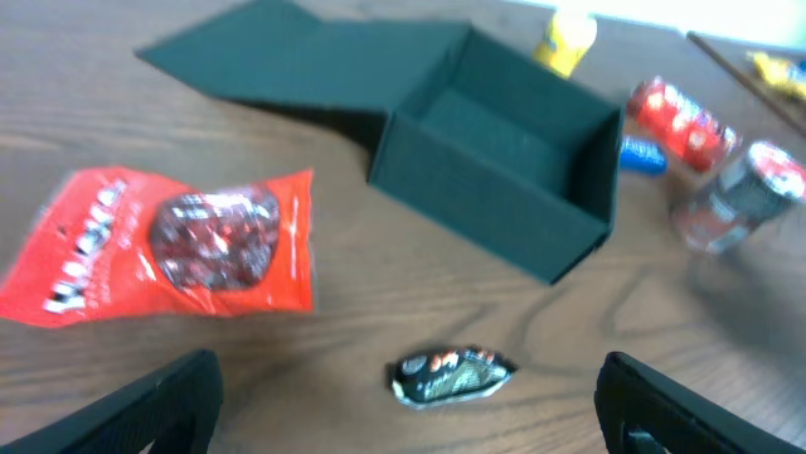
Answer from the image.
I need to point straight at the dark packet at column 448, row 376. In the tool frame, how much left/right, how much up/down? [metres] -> The gripper should go 0.027 m right and 0.120 m down.
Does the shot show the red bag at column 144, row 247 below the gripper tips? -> No.
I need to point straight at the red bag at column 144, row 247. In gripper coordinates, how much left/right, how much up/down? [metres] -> To center the red bag at column 144, row 247 on the tool axis, the gripper moves 0.147 m left and 0.039 m down.
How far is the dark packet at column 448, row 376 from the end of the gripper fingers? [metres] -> roughly 0.168 m
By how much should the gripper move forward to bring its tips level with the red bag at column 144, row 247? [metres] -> About 0.130 m along the axis.
